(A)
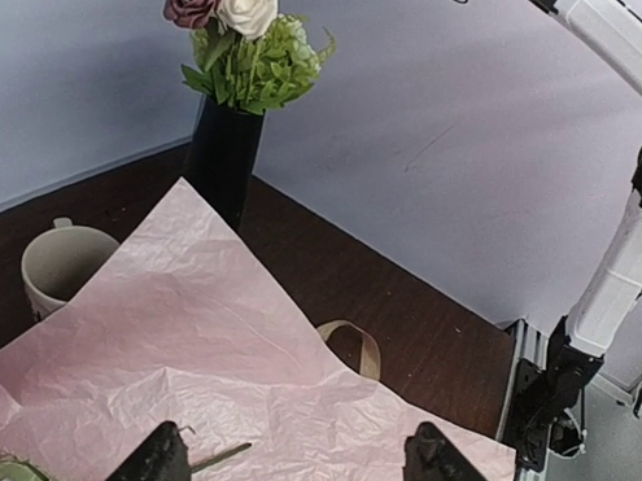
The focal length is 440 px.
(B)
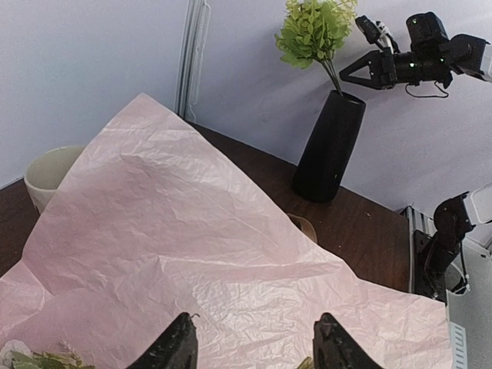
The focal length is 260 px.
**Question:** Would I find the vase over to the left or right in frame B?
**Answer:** right

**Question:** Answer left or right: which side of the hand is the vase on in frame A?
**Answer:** left

